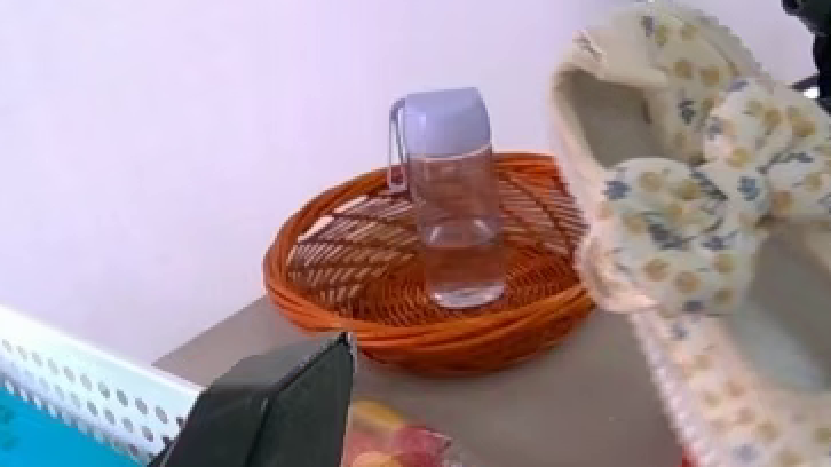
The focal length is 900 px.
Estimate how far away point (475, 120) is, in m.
0.543
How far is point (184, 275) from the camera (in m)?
0.720
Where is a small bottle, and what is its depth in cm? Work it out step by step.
Pixel: (452, 186)
Endpoints: (414, 205), (498, 192)
Span in the image = sqrt((498 - 414)^2 + (205 - 192)^2) = 85 px
Real span: about 5.3 cm
Depth = focal length * real span / span in the image = 900 * 5.3 / 85 = 56.1 cm
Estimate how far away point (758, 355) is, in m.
0.244
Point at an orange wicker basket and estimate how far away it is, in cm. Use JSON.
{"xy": [406, 252], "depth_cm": 64.8}
